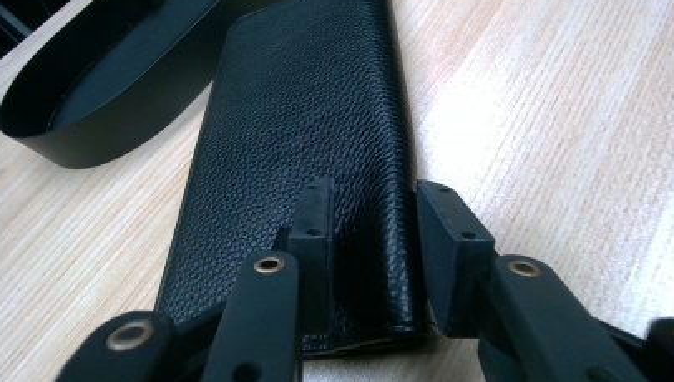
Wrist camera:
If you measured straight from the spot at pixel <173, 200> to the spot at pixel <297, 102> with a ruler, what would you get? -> 80 mm
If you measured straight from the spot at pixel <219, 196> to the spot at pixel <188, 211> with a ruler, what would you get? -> 14 mm
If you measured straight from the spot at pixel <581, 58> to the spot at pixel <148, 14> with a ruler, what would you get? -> 322 mm
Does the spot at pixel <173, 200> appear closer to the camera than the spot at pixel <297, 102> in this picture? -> No
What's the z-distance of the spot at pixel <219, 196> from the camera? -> 134 mm
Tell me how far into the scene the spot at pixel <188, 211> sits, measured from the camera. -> 136 mm
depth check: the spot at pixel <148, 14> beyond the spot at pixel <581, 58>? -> Yes
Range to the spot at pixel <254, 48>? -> 190 mm
